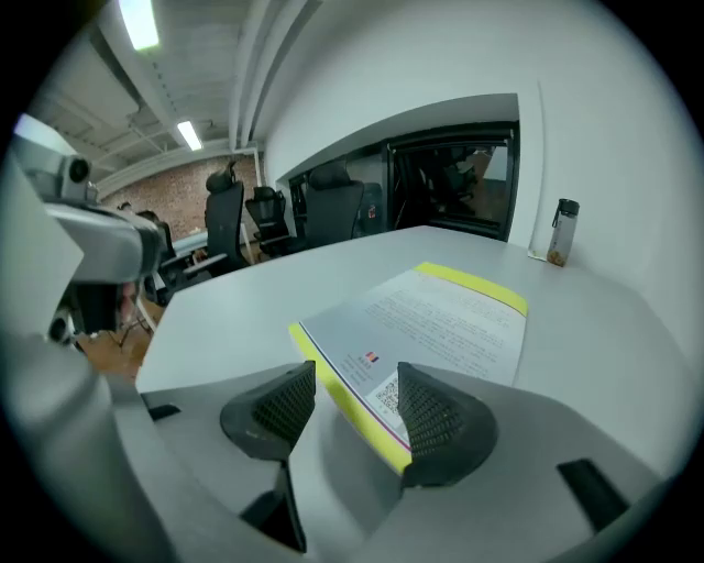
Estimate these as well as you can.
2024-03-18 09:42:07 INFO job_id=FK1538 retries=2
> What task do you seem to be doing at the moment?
I seem to be reaching for a printed booklet lying on the table.
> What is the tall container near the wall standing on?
The white table
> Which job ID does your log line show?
The log line shows job ID FK1538.
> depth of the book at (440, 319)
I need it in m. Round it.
Around 0.16 m.
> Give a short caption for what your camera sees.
Robot gripper at work in an office
